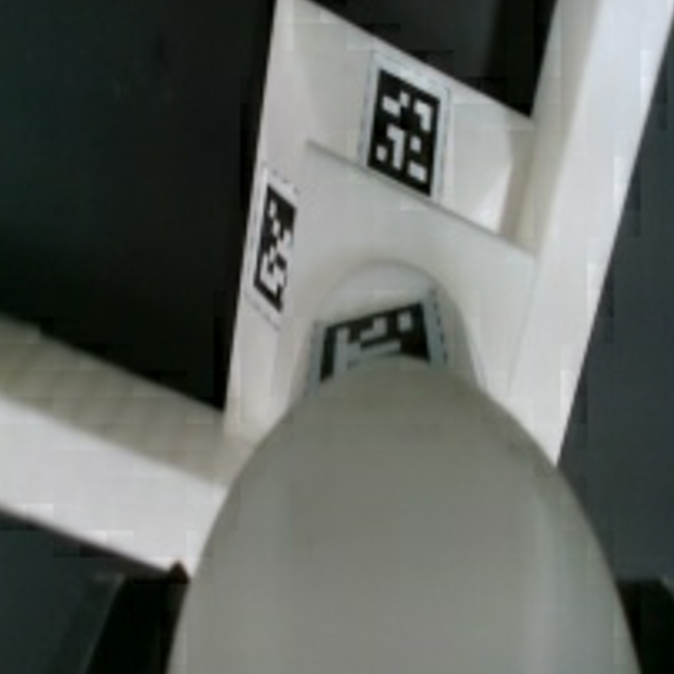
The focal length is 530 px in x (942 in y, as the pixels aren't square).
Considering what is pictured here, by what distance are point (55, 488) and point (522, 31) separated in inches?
6.67

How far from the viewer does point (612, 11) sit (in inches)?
5.68

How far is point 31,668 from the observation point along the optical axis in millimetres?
212

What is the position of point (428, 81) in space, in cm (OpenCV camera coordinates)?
(2.9, -4.6, 16.6)

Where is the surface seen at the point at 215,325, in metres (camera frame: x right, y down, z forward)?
(-0.043, -0.002, 0.189)

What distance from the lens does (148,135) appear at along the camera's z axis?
0.176m

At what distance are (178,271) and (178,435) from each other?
3.2 cm

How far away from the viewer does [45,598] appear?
207 mm

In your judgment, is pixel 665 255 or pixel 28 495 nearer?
pixel 28 495

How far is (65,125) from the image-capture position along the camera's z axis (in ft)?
0.575

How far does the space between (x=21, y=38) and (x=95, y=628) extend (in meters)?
0.133

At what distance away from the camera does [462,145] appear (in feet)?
0.541

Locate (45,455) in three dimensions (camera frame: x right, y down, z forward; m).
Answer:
(-0.088, 0.020, 0.163)

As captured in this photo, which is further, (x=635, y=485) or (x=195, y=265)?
(x=635, y=485)

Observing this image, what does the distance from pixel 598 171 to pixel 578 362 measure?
33 millimetres

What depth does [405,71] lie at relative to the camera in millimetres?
165

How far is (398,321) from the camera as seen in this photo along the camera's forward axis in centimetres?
11.0

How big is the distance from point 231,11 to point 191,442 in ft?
0.262

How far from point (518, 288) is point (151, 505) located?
0.115 metres

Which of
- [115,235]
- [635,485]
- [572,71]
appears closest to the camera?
[572,71]

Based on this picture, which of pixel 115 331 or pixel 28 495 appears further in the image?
pixel 115 331

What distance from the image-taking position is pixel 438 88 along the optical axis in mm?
167

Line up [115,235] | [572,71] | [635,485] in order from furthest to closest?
1. [635,485]
2. [115,235]
3. [572,71]
